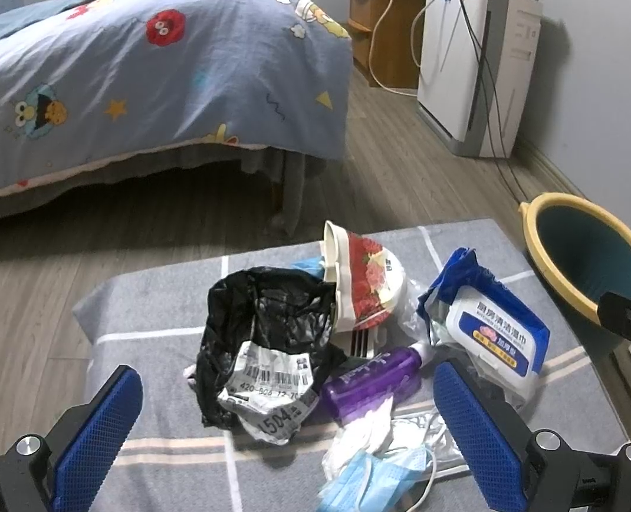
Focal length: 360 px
The spot at pixel [140, 118] sits 612 millimetres from the camera.
From where the picture was taken, the spot at pixel [117, 227] is about 807 millimetres away.
The difference in camera distance, the spot at pixel [65, 368] minus the spot at pixel [130, 461], is 287 millimetres.
